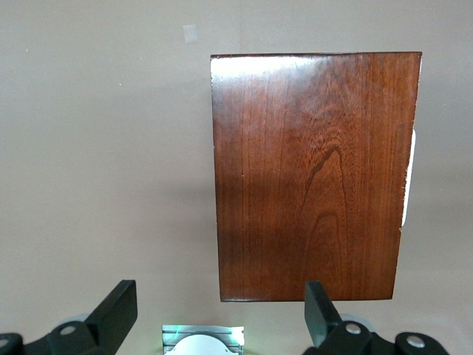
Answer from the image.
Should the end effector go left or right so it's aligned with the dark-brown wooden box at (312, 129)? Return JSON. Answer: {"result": "right"}
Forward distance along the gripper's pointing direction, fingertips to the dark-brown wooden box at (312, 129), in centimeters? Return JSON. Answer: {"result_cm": 21.1}
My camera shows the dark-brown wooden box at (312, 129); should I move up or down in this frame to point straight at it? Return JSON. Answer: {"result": "up"}
